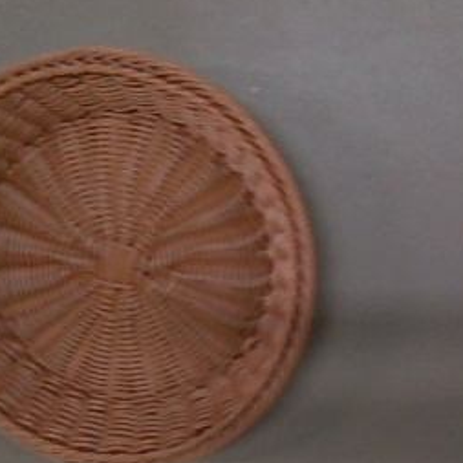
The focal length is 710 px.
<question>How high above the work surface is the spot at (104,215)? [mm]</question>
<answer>16</answer>
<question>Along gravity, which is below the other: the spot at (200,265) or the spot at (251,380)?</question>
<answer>spot at (200,265)</answer>
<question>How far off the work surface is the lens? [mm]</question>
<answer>523</answer>
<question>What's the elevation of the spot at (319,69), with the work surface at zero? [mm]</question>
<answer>0</answer>
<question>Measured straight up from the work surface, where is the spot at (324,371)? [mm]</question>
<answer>0</answer>
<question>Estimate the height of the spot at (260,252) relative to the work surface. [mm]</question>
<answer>16</answer>
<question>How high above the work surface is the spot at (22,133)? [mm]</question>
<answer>25</answer>
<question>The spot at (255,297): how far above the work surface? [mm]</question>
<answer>16</answer>
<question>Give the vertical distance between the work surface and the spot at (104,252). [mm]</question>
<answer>15</answer>
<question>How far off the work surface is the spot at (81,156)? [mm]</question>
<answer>15</answer>
